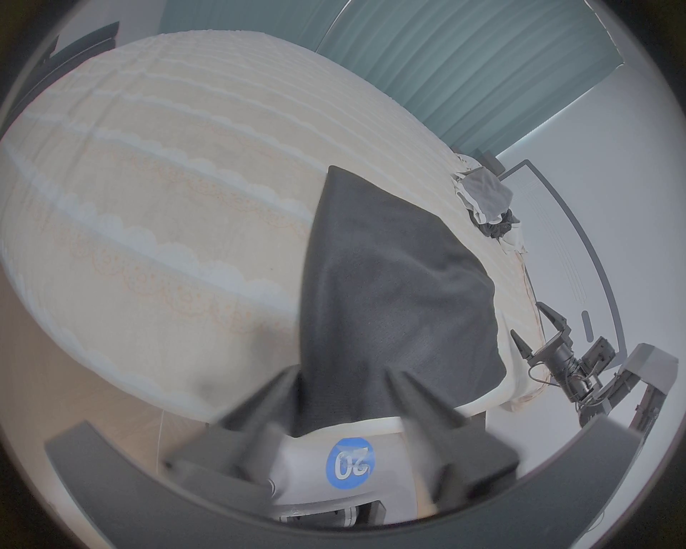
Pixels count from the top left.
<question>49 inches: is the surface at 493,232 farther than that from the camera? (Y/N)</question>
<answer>N</answer>
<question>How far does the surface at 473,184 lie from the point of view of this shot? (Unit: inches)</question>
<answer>18.6</answer>
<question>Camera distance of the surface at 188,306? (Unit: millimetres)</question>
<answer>80</answer>
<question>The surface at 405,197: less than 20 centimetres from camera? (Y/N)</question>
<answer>N</answer>
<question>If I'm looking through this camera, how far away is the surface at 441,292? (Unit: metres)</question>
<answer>0.170</answer>
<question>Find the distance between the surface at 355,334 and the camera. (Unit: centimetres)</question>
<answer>11.8</answer>
